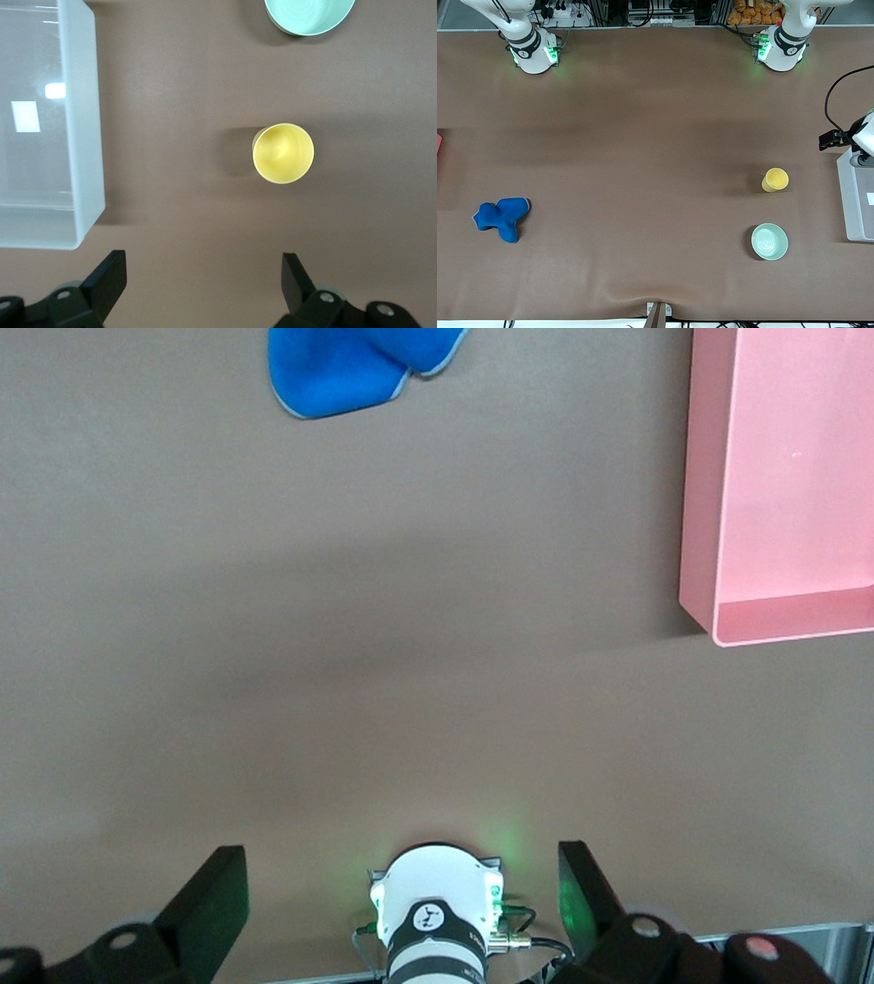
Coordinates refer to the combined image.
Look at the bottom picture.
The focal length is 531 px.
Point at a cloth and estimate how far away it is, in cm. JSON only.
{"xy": [358, 363], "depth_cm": 49.3}
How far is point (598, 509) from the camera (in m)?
0.558
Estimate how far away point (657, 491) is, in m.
0.551
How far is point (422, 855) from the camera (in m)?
0.711
